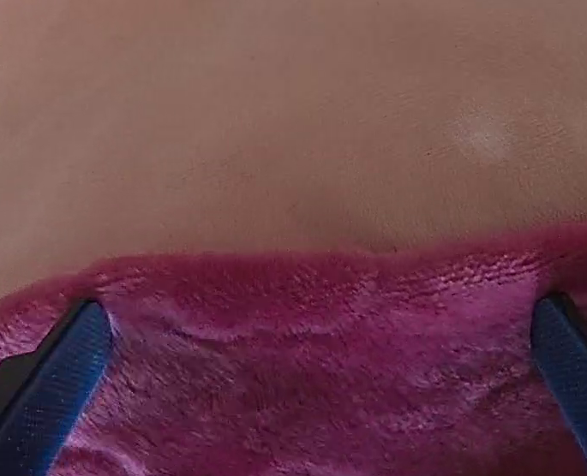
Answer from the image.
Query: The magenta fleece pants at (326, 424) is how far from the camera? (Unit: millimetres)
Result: 134 mm
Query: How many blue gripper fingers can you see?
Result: Two blue fingers
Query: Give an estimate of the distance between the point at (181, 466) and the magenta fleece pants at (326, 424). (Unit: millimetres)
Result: 45 mm
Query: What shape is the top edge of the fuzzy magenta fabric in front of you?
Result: It is a long, slightly wavy line.
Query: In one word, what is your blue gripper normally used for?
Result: Grasping
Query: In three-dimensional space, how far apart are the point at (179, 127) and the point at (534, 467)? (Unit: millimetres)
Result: 144 mm
